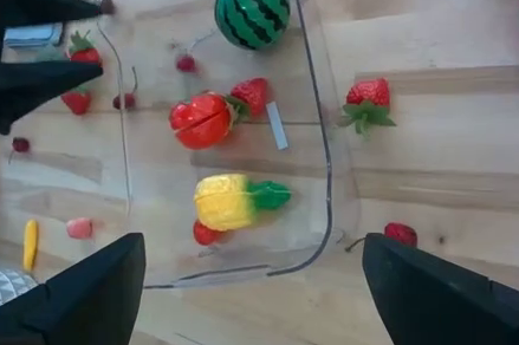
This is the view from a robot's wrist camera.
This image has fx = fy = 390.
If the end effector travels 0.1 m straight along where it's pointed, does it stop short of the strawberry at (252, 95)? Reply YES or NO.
YES.
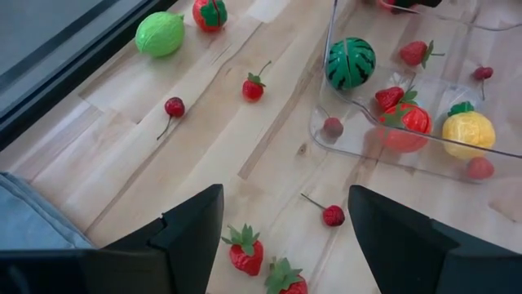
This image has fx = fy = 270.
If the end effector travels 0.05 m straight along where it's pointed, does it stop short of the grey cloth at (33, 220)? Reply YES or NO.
YES.
